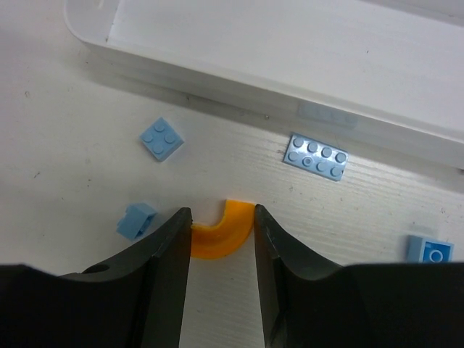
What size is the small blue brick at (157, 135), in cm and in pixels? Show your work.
True span ≈ 1.7 cm
Edges: (149, 126), (172, 152)
Apparent span = √((172 - 149)² + (152 - 126)²) = 35 px
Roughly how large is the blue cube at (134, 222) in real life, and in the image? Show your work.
True span ≈ 1.8 cm
Edges: (126, 236), (145, 204)
Apparent span = √((145 - 126)² + (236 - 204)²) = 37 px
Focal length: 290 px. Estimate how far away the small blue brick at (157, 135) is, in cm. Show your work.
Distance = focal length · true span / apparent span = 290 · 1.7 / 35 = 14.1 cm
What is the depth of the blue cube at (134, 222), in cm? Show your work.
Distance = focal length · true span / apparent span = 290 · 1.8 / 37 = 14.1 cm
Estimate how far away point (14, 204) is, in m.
0.154
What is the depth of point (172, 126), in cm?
15.4
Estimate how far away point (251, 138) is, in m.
0.154
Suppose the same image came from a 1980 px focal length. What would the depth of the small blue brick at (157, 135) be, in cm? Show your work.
Distance = focal length · true span / apparent span = 1980 · 1.7 / 35 = 96.2 cm
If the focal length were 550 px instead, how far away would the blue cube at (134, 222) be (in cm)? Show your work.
Distance = focal length · true span / apparent span = 550 · 1.8 / 37 = 26.8 cm
